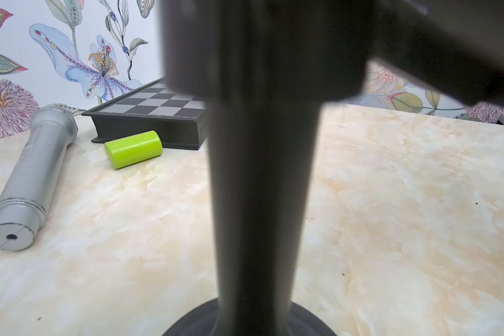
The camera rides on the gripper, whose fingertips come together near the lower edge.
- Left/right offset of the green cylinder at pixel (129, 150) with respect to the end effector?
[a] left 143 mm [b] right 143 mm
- a
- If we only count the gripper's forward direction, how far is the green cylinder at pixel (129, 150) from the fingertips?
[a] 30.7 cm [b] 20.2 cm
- b
